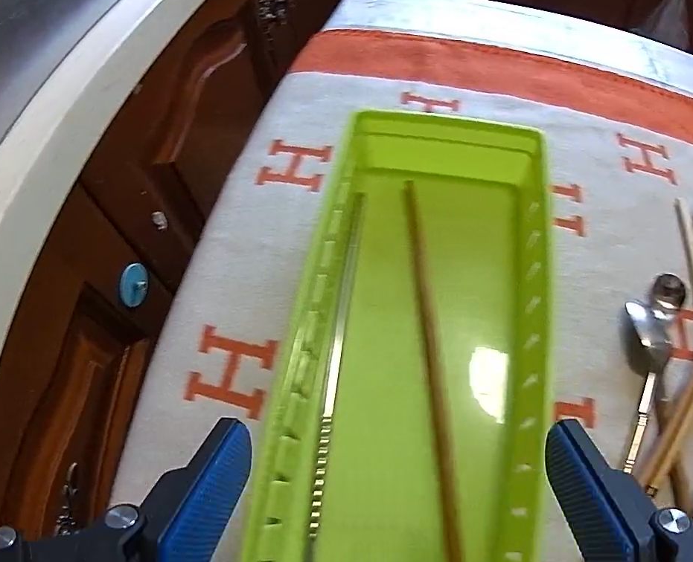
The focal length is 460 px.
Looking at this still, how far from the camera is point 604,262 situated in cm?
25.1

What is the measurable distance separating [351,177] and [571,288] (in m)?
0.146

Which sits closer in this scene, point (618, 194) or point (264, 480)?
point (264, 480)

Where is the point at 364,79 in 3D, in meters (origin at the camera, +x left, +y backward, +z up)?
(-0.012, -0.352, 0.166)

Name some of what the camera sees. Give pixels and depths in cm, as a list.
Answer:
- lime green tray (513,279): 24.9 cm
- pale countertop (46,116): 23.3 cm
- wooden chopstick (433,383): 22.4 cm
- metal chopstick (333,389): 22.6 cm

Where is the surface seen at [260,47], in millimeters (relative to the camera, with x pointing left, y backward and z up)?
(121, -550, 311)

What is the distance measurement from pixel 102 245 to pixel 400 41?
30.8 cm

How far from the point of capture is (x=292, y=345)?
198 mm

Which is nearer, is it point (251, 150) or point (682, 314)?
point (682, 314)

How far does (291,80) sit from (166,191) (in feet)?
0.506

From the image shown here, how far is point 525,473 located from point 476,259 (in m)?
0.127

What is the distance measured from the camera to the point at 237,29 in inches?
19.21

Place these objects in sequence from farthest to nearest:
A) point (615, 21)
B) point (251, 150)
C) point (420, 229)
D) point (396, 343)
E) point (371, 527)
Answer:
point (615, 21)
point (251, 150)
point (420, 229)
point (396, 343)
point (371, 527)

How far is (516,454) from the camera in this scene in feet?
0.635

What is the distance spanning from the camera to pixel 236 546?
0.640 ft

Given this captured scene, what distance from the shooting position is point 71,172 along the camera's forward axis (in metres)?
0.245

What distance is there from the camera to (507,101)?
328 mm

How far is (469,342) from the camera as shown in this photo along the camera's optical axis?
0.234 meters
